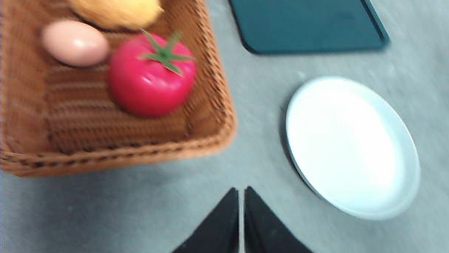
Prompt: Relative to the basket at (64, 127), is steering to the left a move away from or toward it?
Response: toward

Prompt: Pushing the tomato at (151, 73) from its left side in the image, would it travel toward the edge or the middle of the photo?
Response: the middle

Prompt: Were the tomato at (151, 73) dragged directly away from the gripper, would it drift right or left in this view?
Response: left

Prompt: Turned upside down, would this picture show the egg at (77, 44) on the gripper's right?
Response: yes

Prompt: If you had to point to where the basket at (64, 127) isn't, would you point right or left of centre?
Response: right

